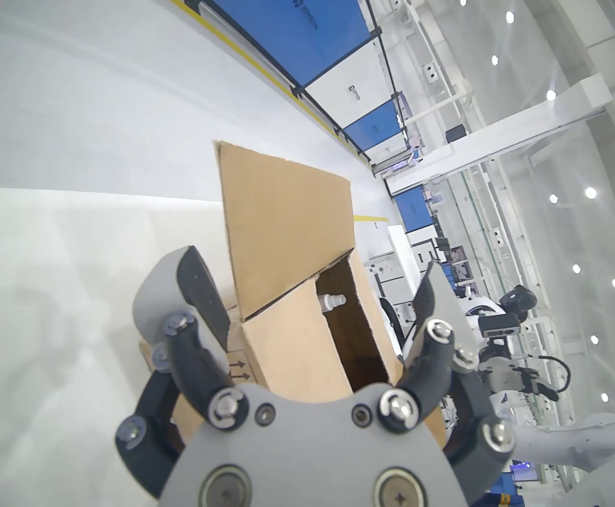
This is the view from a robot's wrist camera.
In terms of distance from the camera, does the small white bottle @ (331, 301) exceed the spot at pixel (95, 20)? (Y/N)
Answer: N
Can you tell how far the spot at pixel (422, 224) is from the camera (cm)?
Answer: around 586.5 centimetres
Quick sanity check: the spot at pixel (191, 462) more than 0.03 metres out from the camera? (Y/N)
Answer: Y
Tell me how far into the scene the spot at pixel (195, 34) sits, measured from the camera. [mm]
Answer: around 1481 millimetres
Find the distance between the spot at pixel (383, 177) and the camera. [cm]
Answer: around 592.4 centimetres
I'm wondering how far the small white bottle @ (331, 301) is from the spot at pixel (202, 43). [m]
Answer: around 2.112 metres
